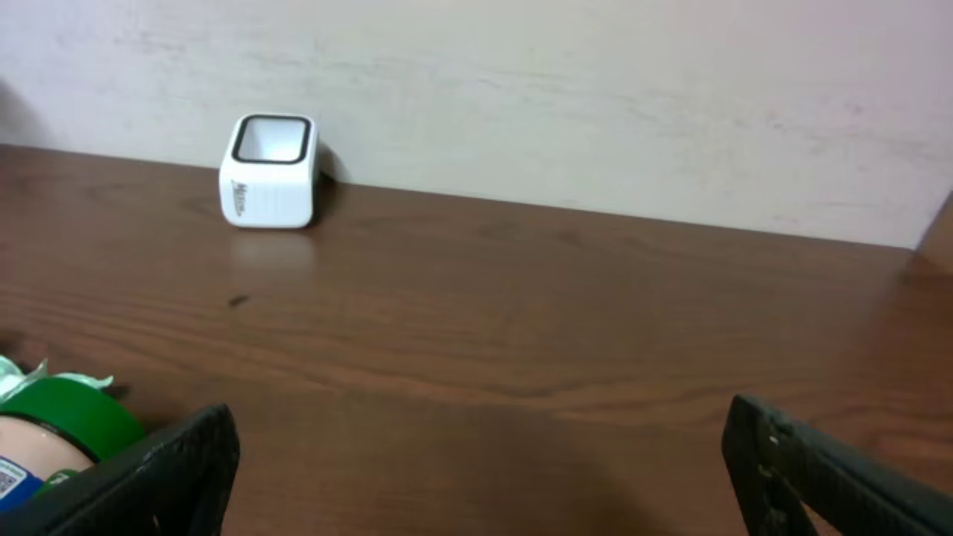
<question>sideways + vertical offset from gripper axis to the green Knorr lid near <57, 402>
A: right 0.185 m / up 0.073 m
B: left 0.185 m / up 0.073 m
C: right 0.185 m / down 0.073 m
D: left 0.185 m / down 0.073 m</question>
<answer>D</answer>
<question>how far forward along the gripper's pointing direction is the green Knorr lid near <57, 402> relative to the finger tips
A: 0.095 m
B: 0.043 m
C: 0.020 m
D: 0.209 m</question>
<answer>A</answer>
